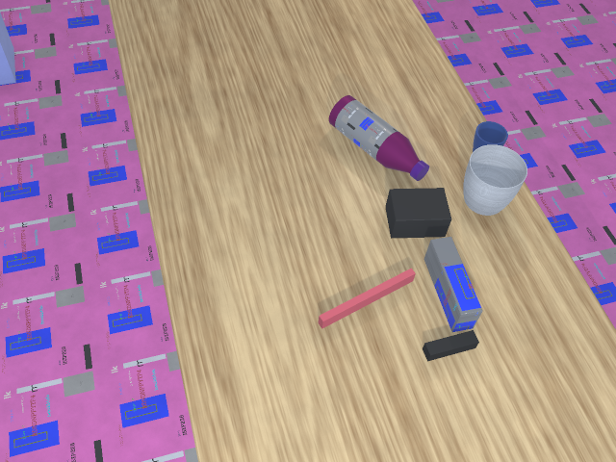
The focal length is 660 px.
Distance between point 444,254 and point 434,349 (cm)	13.3
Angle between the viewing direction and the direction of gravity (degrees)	36
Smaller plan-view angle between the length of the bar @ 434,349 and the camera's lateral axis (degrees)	17
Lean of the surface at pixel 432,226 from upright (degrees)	0
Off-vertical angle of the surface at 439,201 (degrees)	90
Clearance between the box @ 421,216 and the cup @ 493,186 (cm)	3.5
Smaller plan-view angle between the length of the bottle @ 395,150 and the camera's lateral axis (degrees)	47
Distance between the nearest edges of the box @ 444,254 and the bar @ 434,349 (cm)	1.0
